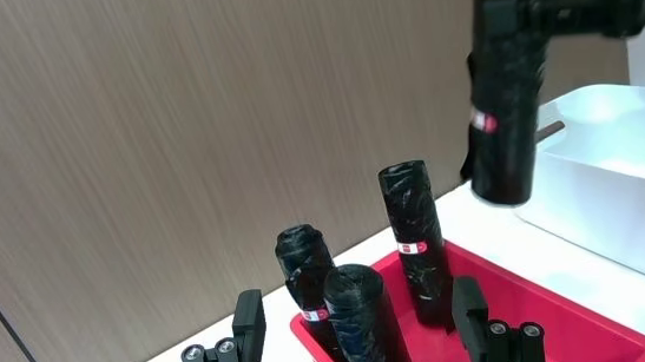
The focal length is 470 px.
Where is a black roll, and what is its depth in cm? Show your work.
Position in the image: (362, 316)
Edges: (340, 344), (398, 323)
Size in the image = sqrt((398 - 340)^2 + (344 - 323)^2) = 62 px
Real size ≈ 4.1 cm
Distance from the camera = focal length * real size / size in the image = 470 * 4.1 / 62 = 31.1 cm
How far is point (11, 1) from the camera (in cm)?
43.1
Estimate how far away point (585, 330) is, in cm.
34.3
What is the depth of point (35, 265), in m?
0.479
